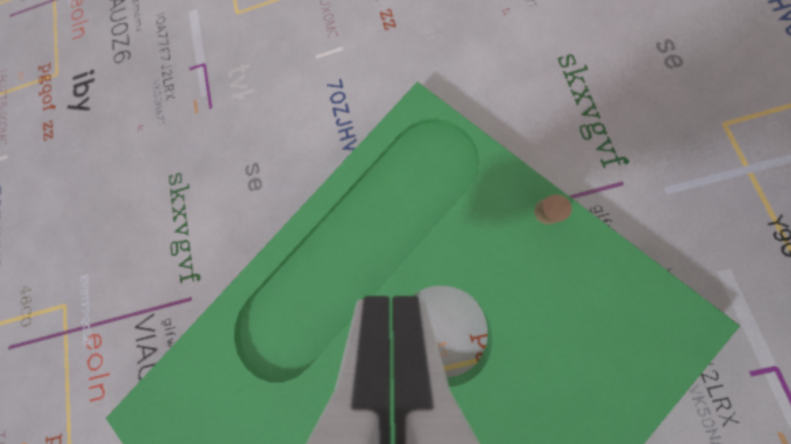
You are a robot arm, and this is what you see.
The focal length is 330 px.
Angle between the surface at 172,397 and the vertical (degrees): 90 deg
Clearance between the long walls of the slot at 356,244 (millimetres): 41 mm
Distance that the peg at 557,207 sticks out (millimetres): 11 mm
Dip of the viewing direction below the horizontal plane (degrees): 81 deg
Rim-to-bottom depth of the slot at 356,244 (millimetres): 5 mm
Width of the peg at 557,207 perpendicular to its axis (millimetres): 11 mm
